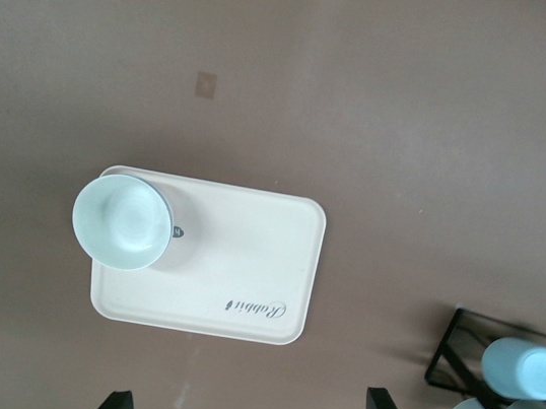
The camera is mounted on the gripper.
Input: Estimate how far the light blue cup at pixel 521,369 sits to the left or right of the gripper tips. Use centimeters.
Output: From here, 28.6 centimeters to the right.
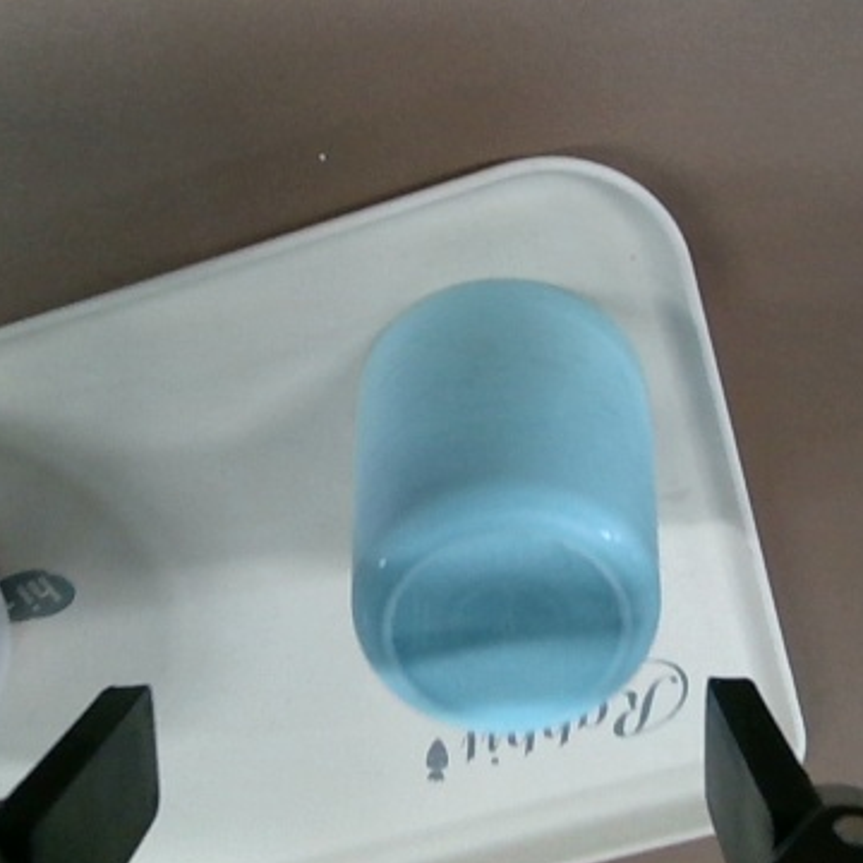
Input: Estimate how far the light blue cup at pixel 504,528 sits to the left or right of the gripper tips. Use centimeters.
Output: From here, 1.2 centimeters to the right.
